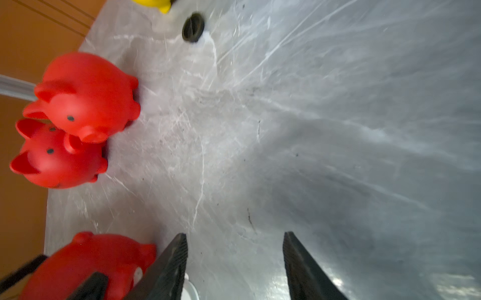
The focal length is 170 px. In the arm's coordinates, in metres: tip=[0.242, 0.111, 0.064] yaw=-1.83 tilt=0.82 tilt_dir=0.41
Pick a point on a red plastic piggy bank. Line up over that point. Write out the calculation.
Red plastic piggy bank: at (111, 254)
Going straight down, the gripper lands at: (273, 220)
Error right in the image ≈ -0.149 m
Error up in the image ≈ -0.040 m
Image right, in the arm's axes = (cos(yaw), sin(yaw)) = (cos(-1.83), sin(-1.83)) = (-0.256, -0.967)
Image up, in the arm's axes = (-sin(yaw), cos(yaw)) = (0.967, -0.256)
Move = error right × image right + error up × image up = -0.149 × (-0.256, -0.967) + (-0.040) × (0.967, -0.256) = (-0.001, 0.154) m
Goal = tip + move = (0.242, 0.111) + (-0.001, 0.154) = (0.241, 0.265) m
Length of the move = √((-0.001)² + 0.154²) = 0.154 m
Already lined up (within 0.02 m)? 0.154 ≥ 0.02, so no
